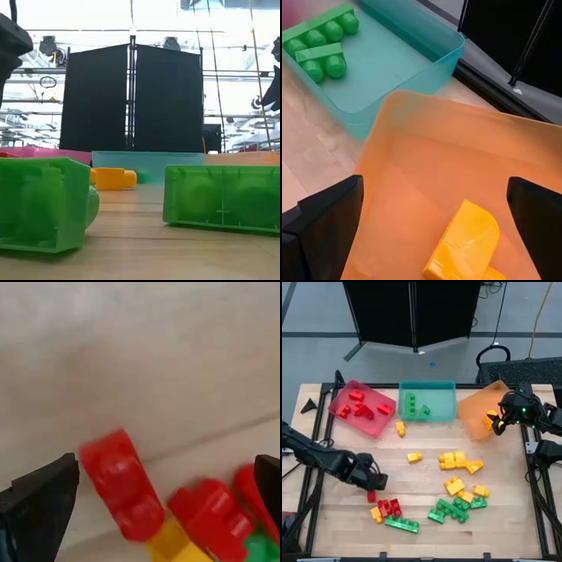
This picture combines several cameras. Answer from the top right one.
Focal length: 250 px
### What's the gripper-frame vertical offset between the gripper's line and the yellow block at <464, 241>? Reply in plain English.
That's 8.2cm down, gripper frame.

### From this vantage point, how far off is the tray at <413, 155>? Reply in plain English.
Its depth is about 30.4cm.

### Is the tray at <413, 155> positioned to the left or right of the gripper in this frame? Reply in plain English.
I'm going with left.

